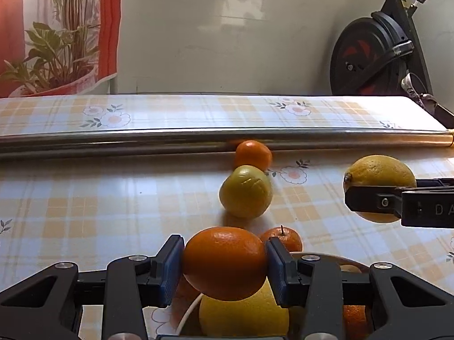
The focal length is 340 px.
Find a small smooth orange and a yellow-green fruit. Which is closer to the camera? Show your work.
Small smooth orange: pixel (224, 262), depth ≈ 12.7 cm
Yellow-green fruit: pixel (245, 193), depth ≈ 28.1 cm
Depths: 12.7 < 28.1
Closer: small smooth orange
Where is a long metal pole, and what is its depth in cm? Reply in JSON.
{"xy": [138, 141], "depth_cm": 34.0}
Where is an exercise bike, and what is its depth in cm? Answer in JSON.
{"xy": [379, 59], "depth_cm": 112.6}
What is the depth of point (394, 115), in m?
0.549
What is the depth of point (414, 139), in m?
0.444
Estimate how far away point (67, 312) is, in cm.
7.4
